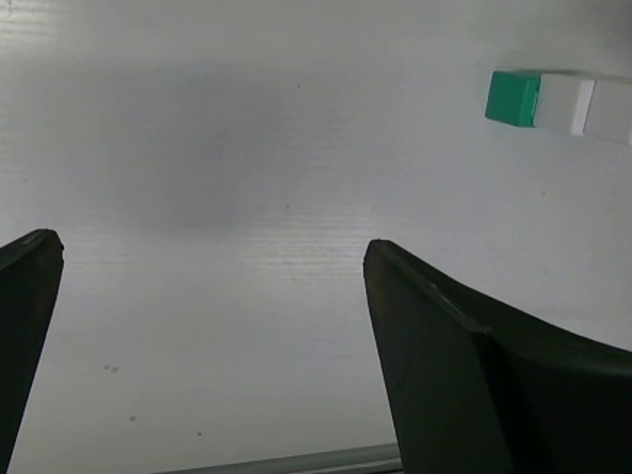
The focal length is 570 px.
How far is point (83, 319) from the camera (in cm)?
32.7
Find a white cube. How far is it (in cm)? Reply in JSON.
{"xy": [628, 112], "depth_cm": 28.1}
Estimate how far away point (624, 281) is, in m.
0.432
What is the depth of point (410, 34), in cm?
32.8
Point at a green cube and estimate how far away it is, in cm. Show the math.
Pixel: (515, 90)
Edges: (508, 123), (517, 71)
Size in pixels = √((517 - 508)² + (123 - 71)²) = 53 px
Real size ≈ 3.0 cm
Distance from the camera = focal length · real size / size in pixels = 570 · 3.0 / 53 = 32.3 cm
